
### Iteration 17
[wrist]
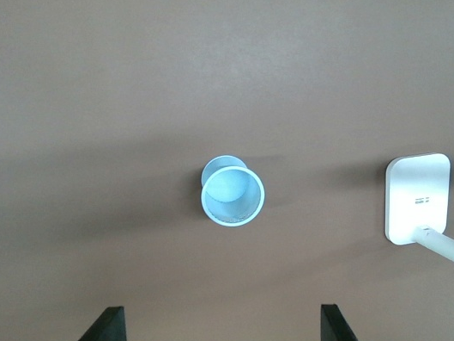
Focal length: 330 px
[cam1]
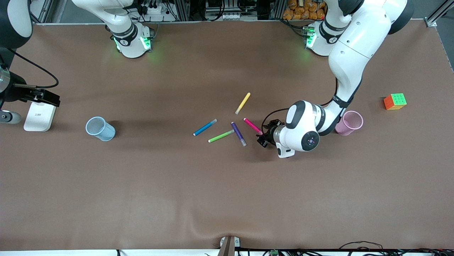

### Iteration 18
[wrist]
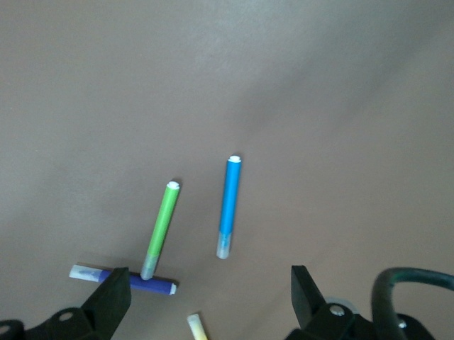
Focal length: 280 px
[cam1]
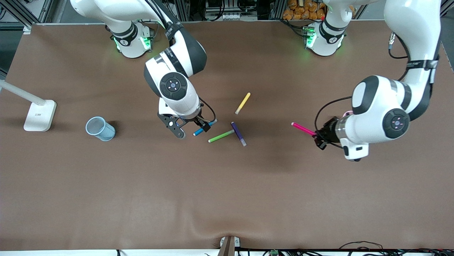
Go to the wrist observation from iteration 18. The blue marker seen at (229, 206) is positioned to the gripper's right.
